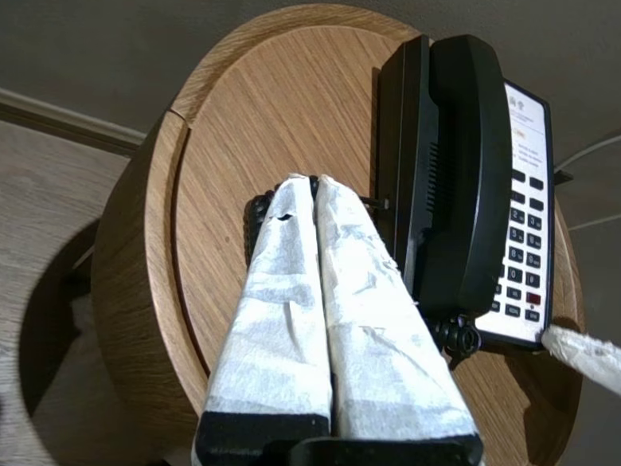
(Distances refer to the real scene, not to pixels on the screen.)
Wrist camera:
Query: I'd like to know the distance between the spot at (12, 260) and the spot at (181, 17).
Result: 48.0 cm
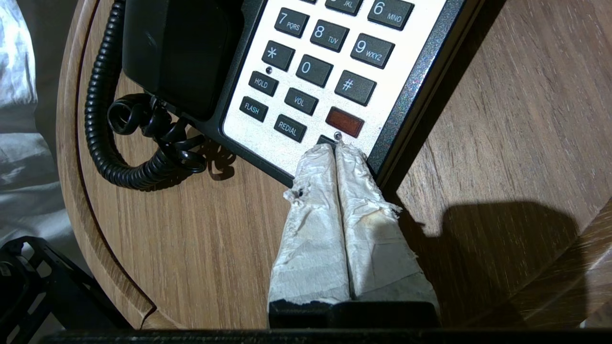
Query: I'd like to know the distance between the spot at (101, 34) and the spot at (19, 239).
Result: 38.2 cm
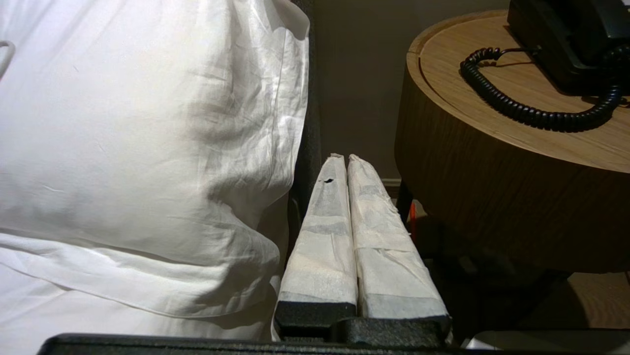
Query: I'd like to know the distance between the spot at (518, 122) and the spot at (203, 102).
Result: 31.5 cm
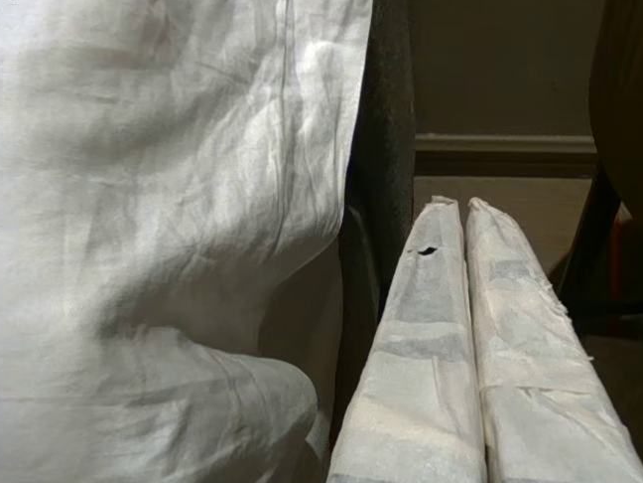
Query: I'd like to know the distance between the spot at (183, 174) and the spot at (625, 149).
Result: 26.2 cm
